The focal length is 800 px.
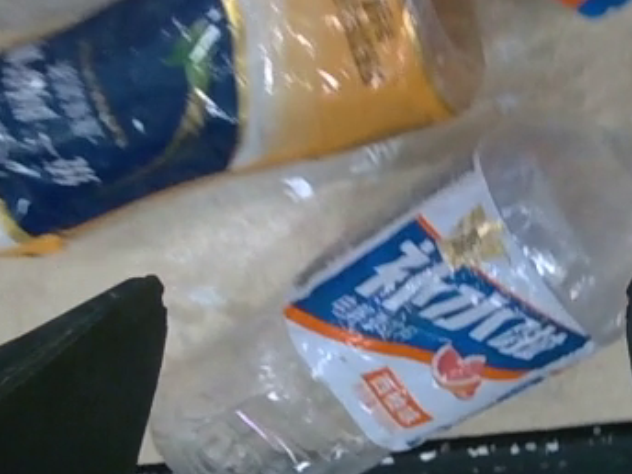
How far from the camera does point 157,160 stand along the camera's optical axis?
22.9cm

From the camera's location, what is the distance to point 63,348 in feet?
0.352

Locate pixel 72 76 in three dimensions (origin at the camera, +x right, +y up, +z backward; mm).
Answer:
(-66, 44, -224)

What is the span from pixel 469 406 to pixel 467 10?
11.0cm

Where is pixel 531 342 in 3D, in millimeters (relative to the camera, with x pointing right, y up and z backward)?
(56, -27, -204)

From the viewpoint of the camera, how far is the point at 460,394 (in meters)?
0.218

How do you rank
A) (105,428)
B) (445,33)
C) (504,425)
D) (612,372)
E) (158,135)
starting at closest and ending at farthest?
(105,428) → (445,33) → (158,135) → (612,372) → (504,425)

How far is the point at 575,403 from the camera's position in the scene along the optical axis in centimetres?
28.3

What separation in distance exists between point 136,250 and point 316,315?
0.354 feet

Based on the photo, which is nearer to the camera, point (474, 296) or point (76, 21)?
point (474, 296)

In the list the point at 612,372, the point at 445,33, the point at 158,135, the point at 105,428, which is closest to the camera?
the point at 105,428

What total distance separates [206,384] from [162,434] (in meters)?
0.023

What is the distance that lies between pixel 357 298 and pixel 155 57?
3.26 inches

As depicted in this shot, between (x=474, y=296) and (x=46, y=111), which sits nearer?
(x=474, y=296)

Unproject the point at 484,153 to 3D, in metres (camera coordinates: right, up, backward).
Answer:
(0.045, 0.022, -0.207)

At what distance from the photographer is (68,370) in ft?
0.344

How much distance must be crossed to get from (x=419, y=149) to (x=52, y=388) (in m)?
0.181

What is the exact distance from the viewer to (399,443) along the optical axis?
233 millimetres

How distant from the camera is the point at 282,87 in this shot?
0.654ft

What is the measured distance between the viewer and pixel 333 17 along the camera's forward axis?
0.622ft

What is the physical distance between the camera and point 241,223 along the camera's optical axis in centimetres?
29.0

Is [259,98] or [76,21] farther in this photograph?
[76,21]

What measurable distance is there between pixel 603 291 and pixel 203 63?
117mm
